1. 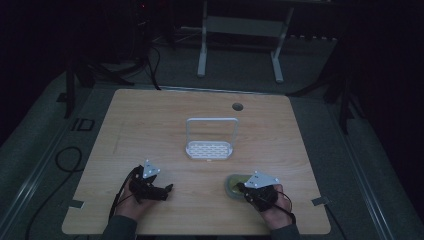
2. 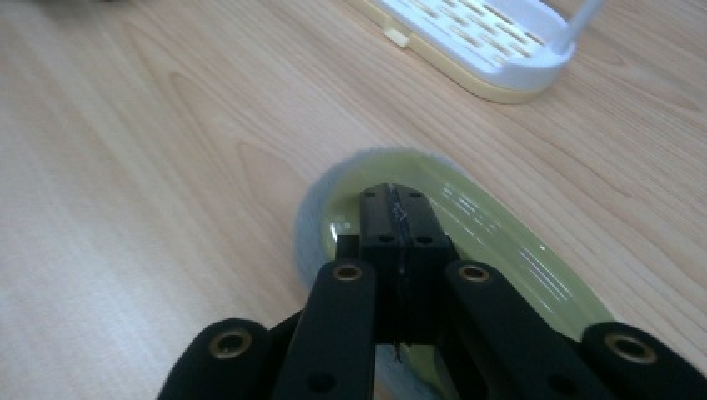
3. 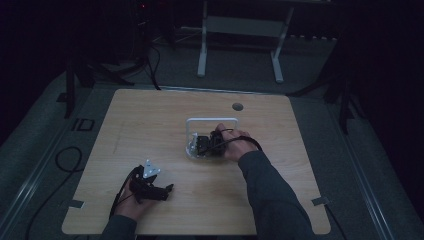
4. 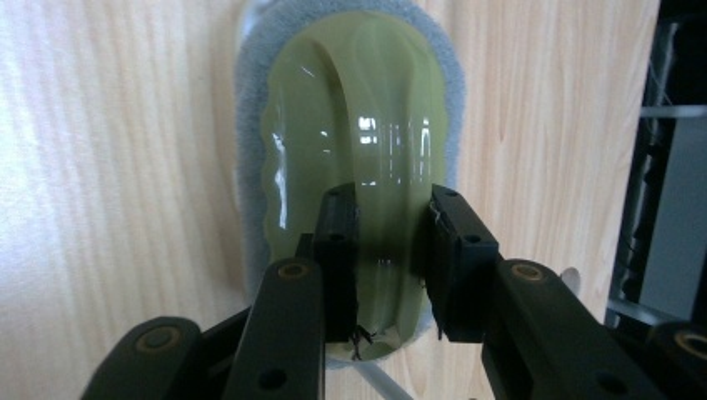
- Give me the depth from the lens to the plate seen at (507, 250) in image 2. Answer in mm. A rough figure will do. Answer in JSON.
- {"value_mm": 146}
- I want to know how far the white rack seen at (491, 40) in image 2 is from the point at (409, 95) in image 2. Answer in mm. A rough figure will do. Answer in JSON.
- {"value_mm": 62}
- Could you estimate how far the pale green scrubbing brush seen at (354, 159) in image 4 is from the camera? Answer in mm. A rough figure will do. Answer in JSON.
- {"value_mm": 91}
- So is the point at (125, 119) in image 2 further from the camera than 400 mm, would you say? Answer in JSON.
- {"value": false}
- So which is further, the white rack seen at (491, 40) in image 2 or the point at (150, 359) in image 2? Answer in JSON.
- {"value": "white rack seen at (491, 40) in image 2"}
